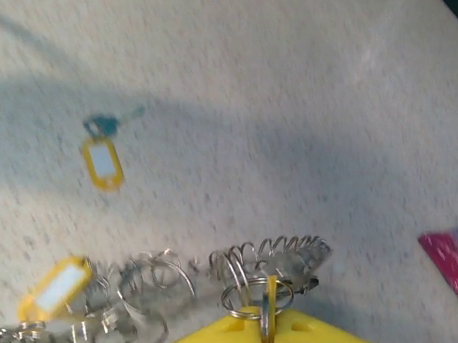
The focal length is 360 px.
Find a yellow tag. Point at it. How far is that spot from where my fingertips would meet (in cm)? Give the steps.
Where the fingertips would meet: pixel (270, 328), depth: about 9.3 cm
Yellow tag: pixel (99, 153), depth: about 28.2 cm
Forward = object depth - fingertip depth = 28.2 - 9.3 = 18.9 cm
Right of the fingertips: about -13.0 cm
Down from the fingertips: about -6.6 cm
Total distance = sqrt(forward^2 + right^2 + down^2) = sqrt(18.9^2 + (-13.0)^2 + (-6.6)^2) = 23.9 cm
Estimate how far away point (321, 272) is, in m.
0.282
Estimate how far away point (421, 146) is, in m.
0.404
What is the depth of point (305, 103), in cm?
38.7
